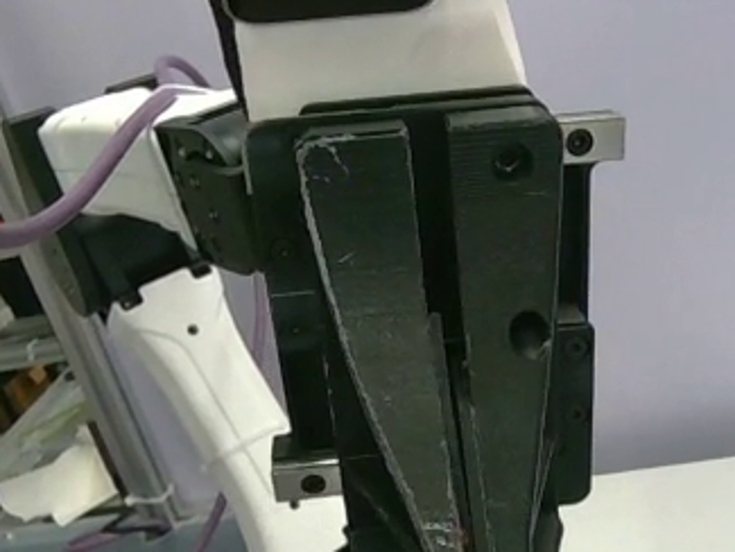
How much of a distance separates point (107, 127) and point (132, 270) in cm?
11.4

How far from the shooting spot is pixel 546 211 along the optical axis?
0.166 meters

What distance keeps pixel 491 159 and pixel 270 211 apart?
4.6cm

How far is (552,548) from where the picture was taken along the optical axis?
0.604ft

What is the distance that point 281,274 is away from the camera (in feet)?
0.620

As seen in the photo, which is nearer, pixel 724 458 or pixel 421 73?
pixel 421 73

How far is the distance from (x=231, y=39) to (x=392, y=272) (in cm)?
6.0

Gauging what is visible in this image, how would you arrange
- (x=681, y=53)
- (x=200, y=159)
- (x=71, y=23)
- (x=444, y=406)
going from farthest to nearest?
(x=71, y=23)
(x=681, y=53)
(x=200, y=159)
(x=444, y=406)

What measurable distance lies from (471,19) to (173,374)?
15.46 inches

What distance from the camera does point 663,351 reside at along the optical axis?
2.522ft

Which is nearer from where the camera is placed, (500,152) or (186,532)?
(500,152)

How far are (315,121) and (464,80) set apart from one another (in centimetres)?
3.1

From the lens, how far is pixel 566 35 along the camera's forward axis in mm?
679

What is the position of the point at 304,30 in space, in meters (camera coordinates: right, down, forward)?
(-0.012, -0.047, 0.179)

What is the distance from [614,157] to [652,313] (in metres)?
0.601

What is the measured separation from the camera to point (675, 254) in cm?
73.3

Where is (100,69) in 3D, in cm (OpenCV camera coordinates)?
(-20.9, -16.1, 74.0)

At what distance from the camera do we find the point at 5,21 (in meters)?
0.735

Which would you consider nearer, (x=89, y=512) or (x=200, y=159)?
(x=200, y=159)

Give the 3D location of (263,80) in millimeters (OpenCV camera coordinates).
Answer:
(-20, -37, 179)

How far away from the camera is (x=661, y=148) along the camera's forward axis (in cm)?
70.2

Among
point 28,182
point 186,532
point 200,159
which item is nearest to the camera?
point 200,159

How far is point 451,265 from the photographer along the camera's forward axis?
169mm
